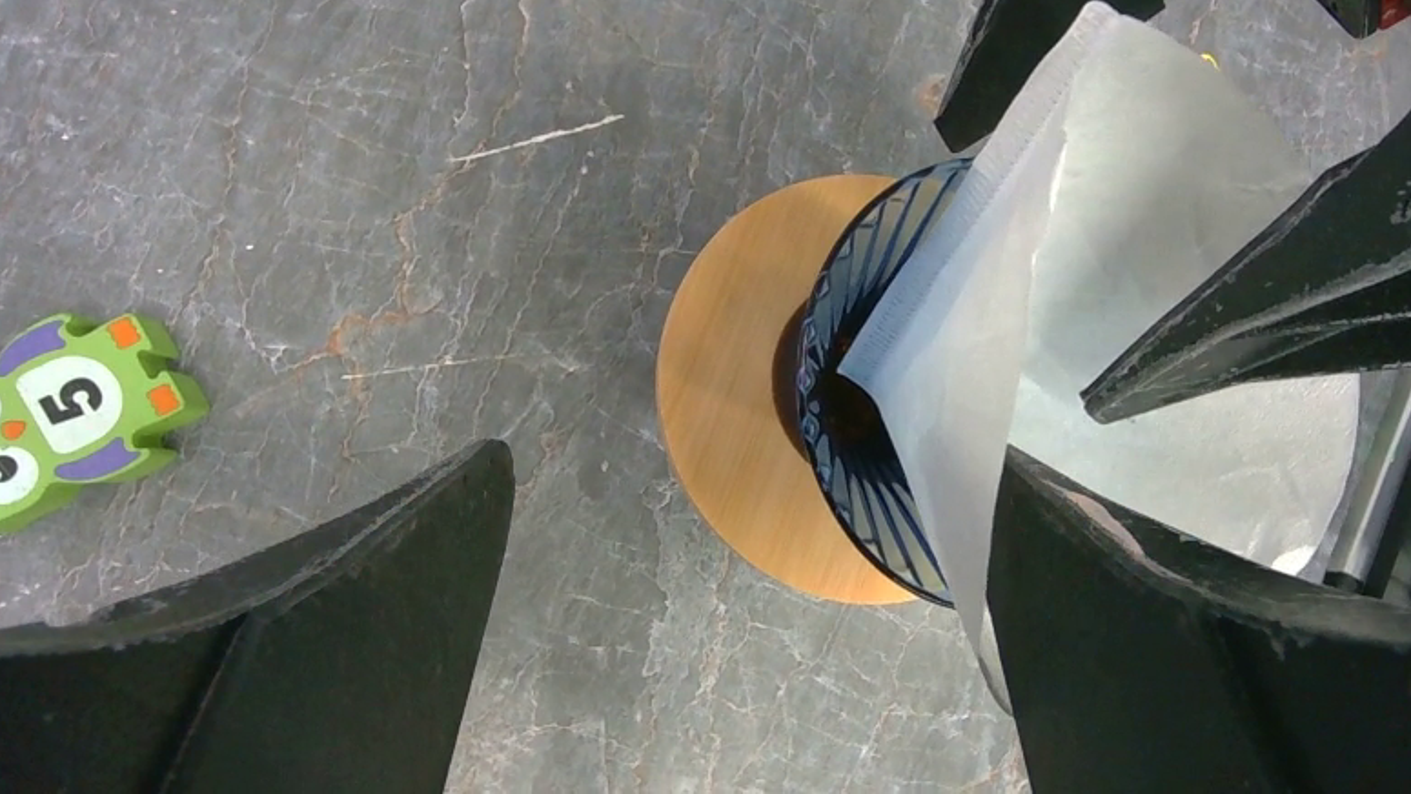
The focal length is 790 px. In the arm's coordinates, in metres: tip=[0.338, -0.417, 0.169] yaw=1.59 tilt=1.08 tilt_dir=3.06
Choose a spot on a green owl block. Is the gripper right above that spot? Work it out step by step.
Green owl block: pixel (71, 410)
Going straight down, the gripper lands at: (697, 473)
Offset right in the picture ≈ -0.188 m
Offset up in the picture ≈ 0.023 m
Picture right, in the arm's axes = (cos(yaw), sin(yaw)) = (cos(1.59), sin(1.59)) = (-0.019, 1.000)
Picture up, in the arm's axes = (-sin(yaw), cos(yaw)) = (-1.000, -0.019)
Move = offset right × picture right + offset up × picture up = -0.188 × (-0.019, 1.000) + 0.023 × (-1.000, -0.019) = (-0.019, -0.188) m
New position = tip + move = (0.338, -0.417) + (-0.019, -0.188) = (0.319, -0.605) m
Distance to move = √((-0.019)² + (-0.188)²) = 0.189 m
Lined up (within 0.02 m)? 0.189 ≥ 0.02, so no
